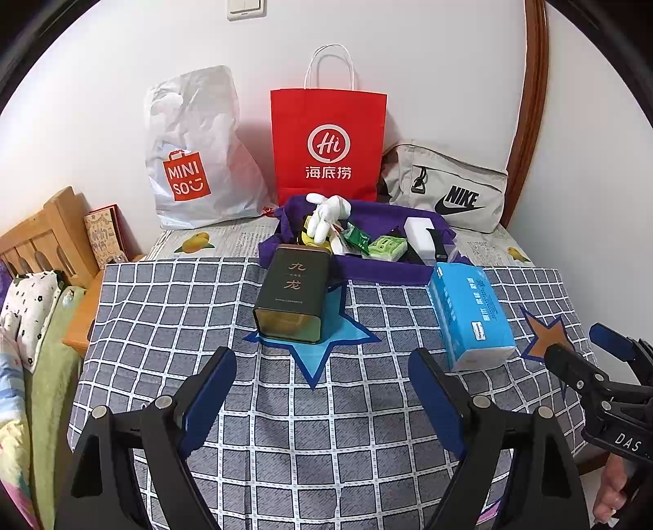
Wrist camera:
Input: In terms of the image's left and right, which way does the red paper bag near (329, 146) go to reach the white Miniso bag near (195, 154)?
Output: left
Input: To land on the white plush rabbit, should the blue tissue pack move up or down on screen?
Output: up
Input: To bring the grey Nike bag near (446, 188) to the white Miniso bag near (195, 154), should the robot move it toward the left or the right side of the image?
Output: left
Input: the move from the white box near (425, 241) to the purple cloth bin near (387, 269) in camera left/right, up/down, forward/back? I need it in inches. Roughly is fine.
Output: left: 3 inches; down: 2 inches; back: 1 inch
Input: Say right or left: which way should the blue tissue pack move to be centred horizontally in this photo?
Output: left
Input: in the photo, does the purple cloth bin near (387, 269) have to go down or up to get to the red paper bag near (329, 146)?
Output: up
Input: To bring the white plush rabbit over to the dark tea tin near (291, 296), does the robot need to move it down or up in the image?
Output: down
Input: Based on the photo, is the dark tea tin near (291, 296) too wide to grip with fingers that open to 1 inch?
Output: yes
